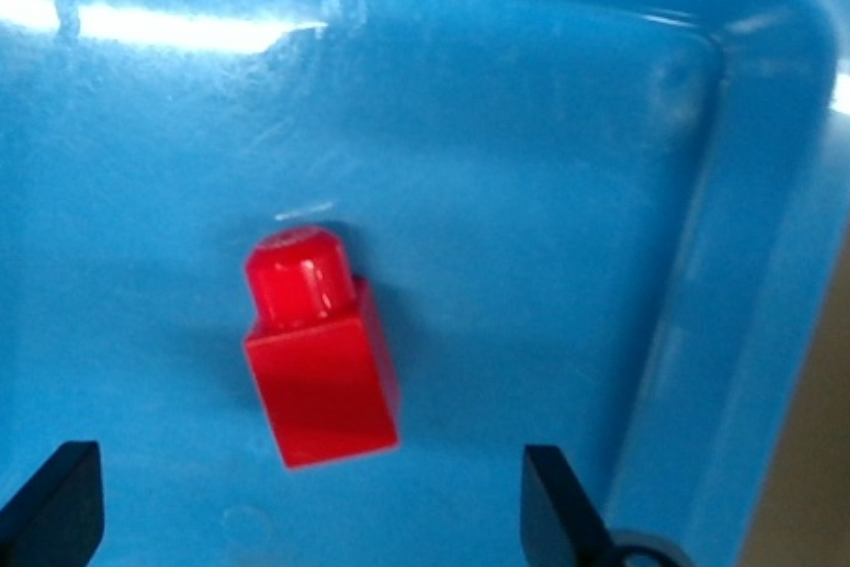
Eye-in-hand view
The approach depth from the fingertips to the block is about 2.1 centimeters.
Depth aside, aligning with the block needs a move of 0.0 centimeters to the right and 2.6 centimeters up.
